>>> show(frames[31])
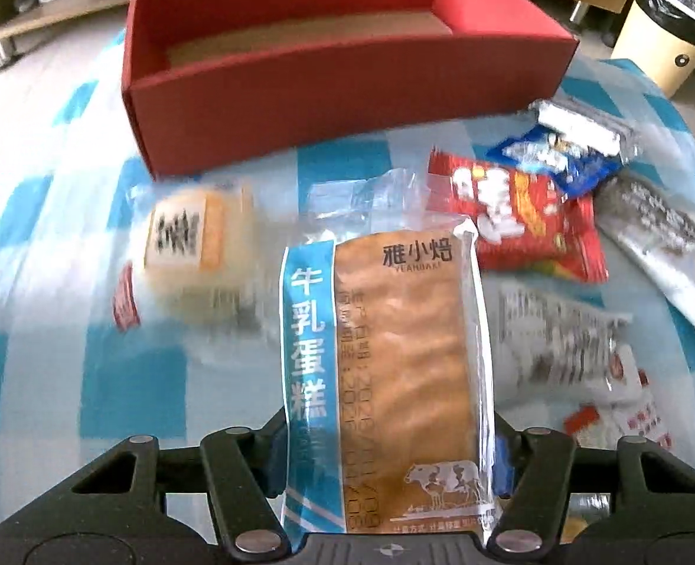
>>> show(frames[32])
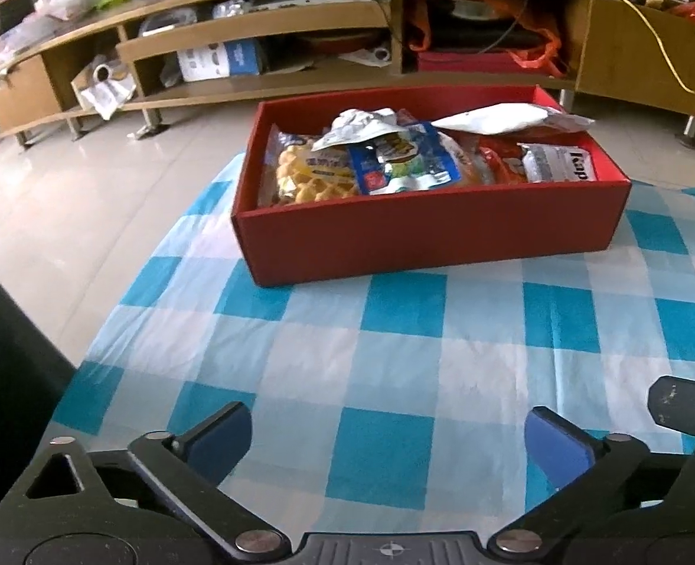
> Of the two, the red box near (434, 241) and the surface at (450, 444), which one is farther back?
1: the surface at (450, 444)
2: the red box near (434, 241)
2
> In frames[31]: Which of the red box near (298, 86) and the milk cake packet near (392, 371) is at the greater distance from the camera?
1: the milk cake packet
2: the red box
2
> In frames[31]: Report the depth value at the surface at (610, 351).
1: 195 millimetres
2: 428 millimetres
1
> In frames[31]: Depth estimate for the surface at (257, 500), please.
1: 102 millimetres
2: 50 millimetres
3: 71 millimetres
3
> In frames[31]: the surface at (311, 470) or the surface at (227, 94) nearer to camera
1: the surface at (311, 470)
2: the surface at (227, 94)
1
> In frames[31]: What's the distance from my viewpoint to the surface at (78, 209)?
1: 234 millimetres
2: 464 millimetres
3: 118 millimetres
1
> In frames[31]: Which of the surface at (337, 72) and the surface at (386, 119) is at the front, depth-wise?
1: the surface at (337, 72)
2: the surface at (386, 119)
1
